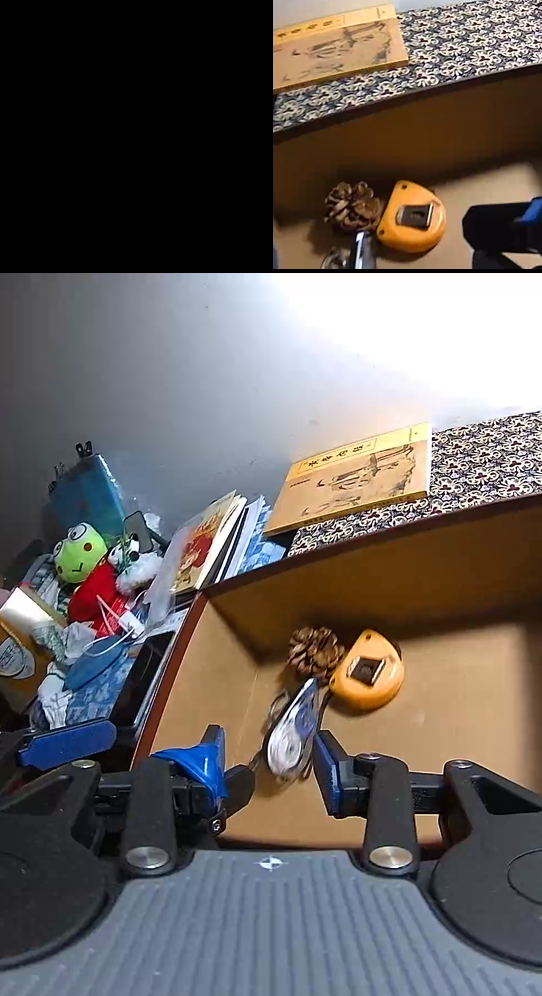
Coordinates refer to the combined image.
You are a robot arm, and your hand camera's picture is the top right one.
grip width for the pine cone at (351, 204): 0.051 m
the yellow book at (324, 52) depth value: 0.525 m
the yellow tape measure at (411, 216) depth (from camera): 0.310 m
